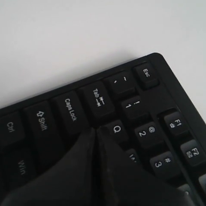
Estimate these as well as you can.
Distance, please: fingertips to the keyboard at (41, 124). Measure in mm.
38
